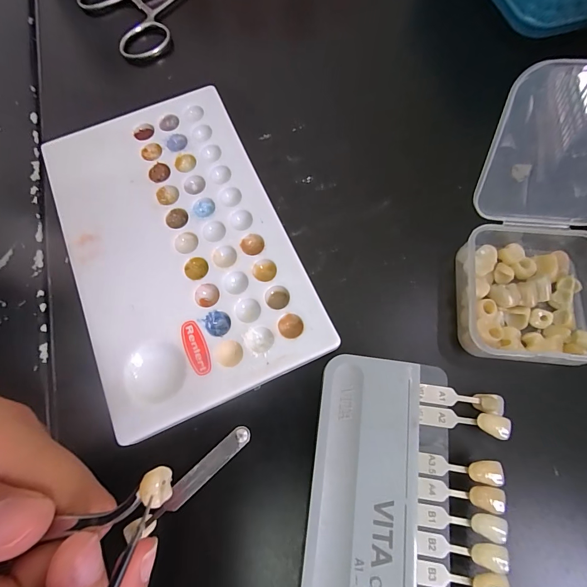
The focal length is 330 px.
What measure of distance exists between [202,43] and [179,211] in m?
0.178

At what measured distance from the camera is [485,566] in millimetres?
111

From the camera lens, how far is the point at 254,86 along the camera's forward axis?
31.4cm

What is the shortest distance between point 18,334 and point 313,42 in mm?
305

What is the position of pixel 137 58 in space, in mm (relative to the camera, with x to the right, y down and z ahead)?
(-93, -140, 199)

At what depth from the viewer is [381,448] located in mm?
123

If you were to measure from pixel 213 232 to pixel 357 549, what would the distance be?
0.443ft

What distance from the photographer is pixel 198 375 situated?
0.433 ft

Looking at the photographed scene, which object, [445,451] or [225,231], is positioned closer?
[445,451]

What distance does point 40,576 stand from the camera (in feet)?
0.272

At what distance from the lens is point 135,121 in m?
0.172

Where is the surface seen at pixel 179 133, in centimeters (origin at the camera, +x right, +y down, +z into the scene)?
(-5.8, -8.1, 17.0)

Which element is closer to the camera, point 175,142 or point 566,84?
point 566,84

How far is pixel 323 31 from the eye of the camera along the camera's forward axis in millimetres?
278

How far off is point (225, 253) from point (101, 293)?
5.6cm

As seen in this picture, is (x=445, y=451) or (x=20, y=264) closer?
(x=445, y=451)

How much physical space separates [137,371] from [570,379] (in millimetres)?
475

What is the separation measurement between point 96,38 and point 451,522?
1.271ft

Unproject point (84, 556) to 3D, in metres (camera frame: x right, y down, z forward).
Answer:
(-0.051, 0.064, 0.082)

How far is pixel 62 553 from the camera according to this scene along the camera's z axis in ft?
0.266

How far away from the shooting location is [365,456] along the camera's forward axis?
123mm
